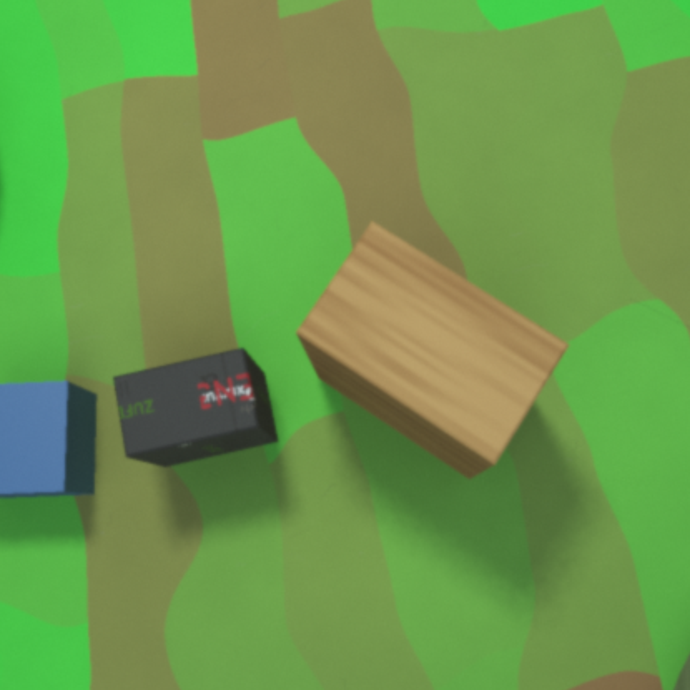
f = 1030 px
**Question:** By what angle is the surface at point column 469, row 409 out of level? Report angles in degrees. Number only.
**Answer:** 0

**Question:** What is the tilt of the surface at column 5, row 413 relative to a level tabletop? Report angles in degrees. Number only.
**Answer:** 0

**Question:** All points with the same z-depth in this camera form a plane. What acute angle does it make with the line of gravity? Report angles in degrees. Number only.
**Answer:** 80

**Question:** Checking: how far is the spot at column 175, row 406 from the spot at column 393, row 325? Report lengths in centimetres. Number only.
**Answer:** 8.2

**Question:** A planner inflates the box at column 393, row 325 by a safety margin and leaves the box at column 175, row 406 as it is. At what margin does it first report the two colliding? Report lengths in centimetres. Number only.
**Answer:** 2.0

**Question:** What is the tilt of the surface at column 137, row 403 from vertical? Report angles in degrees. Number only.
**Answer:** 90

